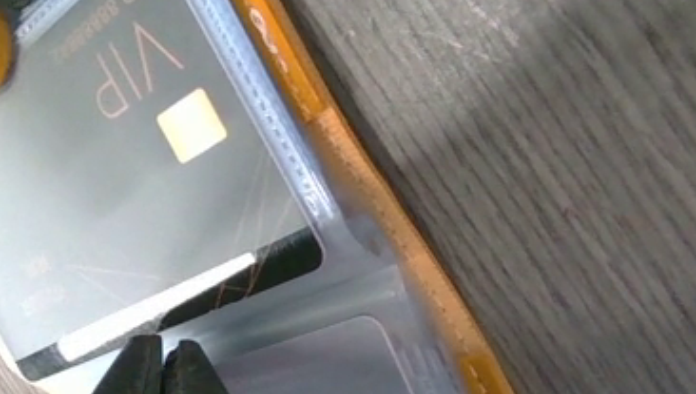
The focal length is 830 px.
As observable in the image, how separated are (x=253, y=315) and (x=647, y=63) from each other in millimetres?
65

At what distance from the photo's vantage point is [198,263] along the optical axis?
0.431 ft

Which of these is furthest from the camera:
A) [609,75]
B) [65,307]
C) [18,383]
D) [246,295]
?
[18,383]

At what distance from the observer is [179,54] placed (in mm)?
119

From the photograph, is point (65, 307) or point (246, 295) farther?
point (65, 307)

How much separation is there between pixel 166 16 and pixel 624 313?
75 mm

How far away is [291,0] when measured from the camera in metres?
0.121

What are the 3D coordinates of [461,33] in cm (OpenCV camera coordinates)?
(1.4, -2.1, 11.3)

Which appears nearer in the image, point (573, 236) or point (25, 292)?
point (573, 236)

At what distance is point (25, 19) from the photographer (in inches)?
5.12

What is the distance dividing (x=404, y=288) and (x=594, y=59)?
0.127 ft

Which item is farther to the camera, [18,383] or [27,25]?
[18,383]

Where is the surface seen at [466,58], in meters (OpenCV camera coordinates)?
(0.015, -0.018, 0.114)

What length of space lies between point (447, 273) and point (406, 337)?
0.012 metres

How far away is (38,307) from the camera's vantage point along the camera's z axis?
153 mm

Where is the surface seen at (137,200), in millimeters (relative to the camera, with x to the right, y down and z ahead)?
(-35, 1, 132)

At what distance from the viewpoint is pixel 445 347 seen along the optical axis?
125mm

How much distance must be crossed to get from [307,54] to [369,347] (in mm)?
44

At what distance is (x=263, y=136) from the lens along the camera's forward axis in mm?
118

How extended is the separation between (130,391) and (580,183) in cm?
6.5

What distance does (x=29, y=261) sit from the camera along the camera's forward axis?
0.150 m

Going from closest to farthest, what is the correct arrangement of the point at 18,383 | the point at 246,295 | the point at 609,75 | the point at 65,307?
1. the point at 609,75
2. the point at 246,295
3. the point at 65,307
4. the point at 18,383

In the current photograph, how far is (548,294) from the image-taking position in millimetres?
122
